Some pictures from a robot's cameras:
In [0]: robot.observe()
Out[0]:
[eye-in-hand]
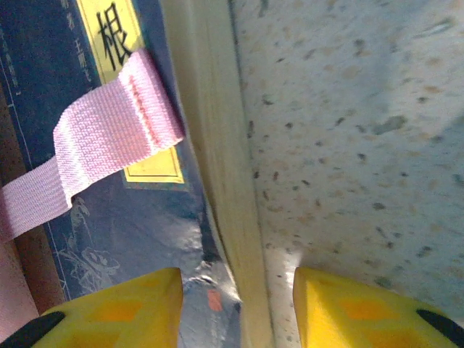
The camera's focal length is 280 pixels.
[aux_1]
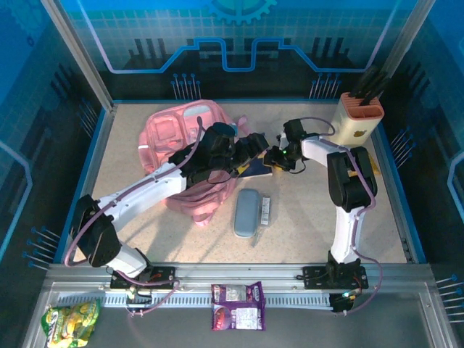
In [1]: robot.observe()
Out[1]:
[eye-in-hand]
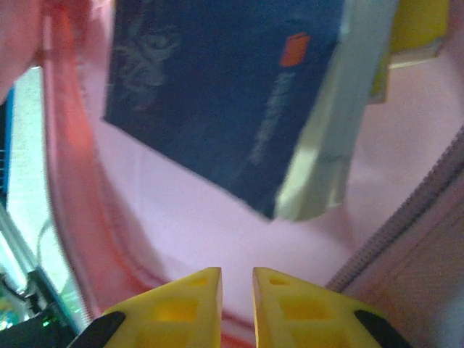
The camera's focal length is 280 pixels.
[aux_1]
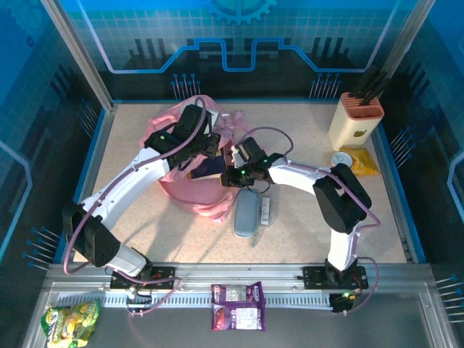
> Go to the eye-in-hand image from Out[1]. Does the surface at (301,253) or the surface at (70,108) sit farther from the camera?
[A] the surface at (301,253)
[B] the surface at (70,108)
B
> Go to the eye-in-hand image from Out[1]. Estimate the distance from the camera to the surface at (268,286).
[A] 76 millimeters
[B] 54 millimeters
A
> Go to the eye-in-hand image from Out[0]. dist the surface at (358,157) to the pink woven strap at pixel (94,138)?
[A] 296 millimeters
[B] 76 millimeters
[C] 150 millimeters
B
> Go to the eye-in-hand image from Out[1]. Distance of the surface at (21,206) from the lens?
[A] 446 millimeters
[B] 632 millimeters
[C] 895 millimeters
A
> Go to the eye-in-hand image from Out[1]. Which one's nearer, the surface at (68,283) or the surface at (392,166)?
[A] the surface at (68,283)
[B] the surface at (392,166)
B
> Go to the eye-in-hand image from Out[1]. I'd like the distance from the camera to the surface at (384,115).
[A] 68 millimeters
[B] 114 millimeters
B
